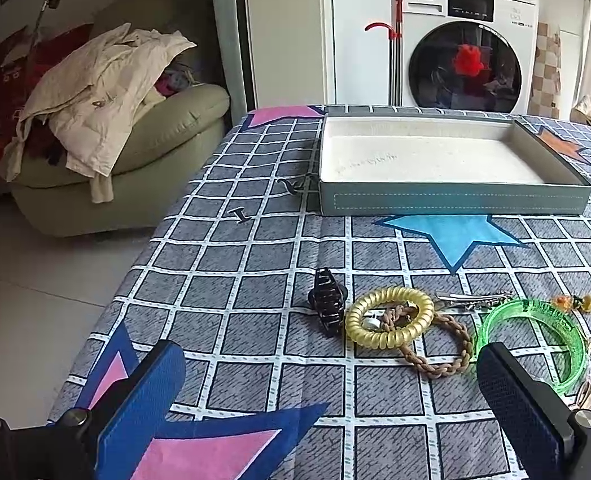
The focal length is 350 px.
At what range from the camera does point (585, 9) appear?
92.3cm

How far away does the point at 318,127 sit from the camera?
1.712 ft

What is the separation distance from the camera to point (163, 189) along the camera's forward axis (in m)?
1.06

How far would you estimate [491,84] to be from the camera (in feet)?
3.86

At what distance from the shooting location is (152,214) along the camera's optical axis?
3.703 ft

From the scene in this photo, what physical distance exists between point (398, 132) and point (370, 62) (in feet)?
3.41

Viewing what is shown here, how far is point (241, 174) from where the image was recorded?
0.41 meters

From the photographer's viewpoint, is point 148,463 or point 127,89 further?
point 127,89

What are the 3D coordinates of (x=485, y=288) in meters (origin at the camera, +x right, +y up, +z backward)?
(0.138, -0.035, -0.226)

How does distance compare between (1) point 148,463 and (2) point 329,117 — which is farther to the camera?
(2) point 329,117

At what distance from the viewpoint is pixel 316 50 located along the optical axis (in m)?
1.04

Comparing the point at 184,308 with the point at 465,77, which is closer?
the point at 184,308

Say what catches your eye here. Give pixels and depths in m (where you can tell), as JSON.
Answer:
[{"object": "metal hair clip", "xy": [471, 299], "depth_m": 0.210}, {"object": "green bangle", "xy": [534, 336]}, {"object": "grey-green tray", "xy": [454, 200], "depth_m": 0.291}, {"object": "yellow coil tie", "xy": [388, 318]}, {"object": "braided brown ring", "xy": [438, 346]}]

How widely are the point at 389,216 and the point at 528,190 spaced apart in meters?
0.14

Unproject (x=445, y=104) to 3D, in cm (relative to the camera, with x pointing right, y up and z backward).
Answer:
(61.7, 57.3, -128.2)

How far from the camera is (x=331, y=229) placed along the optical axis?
30.1cm

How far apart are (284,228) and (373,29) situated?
41.73 inches

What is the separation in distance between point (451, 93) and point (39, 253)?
1954 mm
